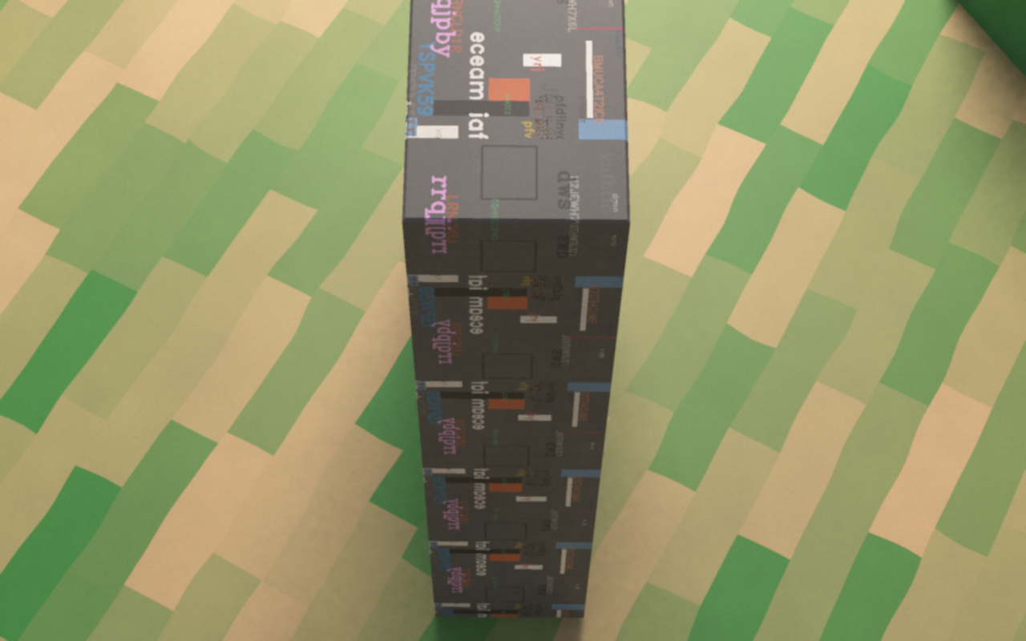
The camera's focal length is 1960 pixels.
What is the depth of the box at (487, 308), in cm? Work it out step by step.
Real span ≈ 5.5 cm
Edges: (409, 308), (620, 308)
Span in pixels = 620 - 409 = 211 px
Distance from the camera = focal length × real span / span in pixels = 1960 × 5.5 / 211 = 51.1 cm
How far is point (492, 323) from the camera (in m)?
0.523
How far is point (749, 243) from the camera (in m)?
0.808
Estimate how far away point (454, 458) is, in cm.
60.2
